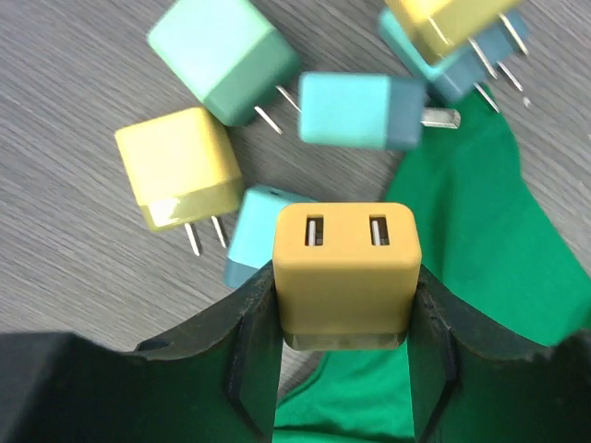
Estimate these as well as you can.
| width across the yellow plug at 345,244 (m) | 0.04 |
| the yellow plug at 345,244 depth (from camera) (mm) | 108 |
